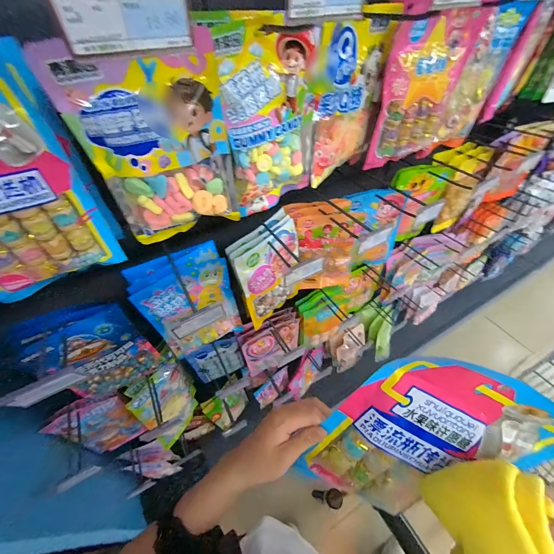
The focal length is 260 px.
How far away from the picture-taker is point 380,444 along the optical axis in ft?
0.838

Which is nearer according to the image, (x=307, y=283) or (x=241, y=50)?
(x=241, y=50)

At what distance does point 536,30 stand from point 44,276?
3.228 ft

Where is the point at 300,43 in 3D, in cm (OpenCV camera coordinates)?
(3.0, -29.7, 33.7)

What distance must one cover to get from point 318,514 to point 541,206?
5.169 ft

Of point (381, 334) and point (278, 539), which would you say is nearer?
point (278, 539)

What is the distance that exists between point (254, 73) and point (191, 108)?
95 millimetres

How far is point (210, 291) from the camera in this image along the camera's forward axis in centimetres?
54.2

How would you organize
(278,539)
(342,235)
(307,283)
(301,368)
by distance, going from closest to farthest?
(278,539) < (342,235) < (307,283) < (301,368)

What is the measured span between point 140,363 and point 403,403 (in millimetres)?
502

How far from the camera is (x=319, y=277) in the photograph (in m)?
0.716

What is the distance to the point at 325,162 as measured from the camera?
0.488m

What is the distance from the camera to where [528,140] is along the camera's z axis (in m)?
0.858

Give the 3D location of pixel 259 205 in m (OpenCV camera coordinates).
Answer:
(-0.031, -0.123, 0.454)

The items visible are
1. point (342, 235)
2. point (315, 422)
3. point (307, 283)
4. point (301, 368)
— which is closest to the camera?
point (315, 422)

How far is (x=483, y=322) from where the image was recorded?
5.580 feet

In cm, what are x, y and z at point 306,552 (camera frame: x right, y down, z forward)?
(4.6, 43.4, 41.6)

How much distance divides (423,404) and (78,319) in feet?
1.632

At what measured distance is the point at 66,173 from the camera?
11.60 inches

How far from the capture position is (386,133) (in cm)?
51.1

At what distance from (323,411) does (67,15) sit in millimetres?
375

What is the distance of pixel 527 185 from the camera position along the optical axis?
1120mm
